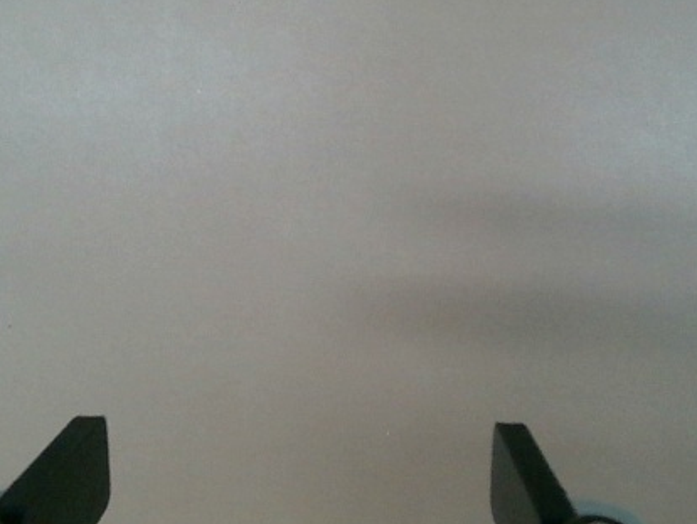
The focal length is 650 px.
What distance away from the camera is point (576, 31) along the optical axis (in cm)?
54.4

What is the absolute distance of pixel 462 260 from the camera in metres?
0.578

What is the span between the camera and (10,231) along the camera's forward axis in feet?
1.868

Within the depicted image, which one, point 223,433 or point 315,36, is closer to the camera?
point 315,36

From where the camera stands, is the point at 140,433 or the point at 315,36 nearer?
the point at 315,36

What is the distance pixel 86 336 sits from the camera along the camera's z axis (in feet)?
1.923

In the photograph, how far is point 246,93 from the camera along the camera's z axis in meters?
0.551

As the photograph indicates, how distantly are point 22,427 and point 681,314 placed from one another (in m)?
0.603

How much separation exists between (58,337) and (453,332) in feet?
1.161

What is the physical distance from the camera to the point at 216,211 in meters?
0.568

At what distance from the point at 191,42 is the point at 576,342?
0.429 metres

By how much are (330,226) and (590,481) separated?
333 mm

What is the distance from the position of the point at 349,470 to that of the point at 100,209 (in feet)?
1.063

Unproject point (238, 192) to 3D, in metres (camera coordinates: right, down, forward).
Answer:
(-0.096, -0.061, 0.565)

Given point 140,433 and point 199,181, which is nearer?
point 199,181

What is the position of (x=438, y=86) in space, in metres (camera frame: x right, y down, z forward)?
(0.077, -0.151, 0.551)

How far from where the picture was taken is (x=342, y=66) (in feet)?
1.797

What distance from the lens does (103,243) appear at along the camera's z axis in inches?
22.51

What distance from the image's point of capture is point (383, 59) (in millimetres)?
547

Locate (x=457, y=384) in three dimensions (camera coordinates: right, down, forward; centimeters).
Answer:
(9.7, 10.9, 59.7)

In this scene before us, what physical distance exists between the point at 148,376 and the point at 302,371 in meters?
0.138
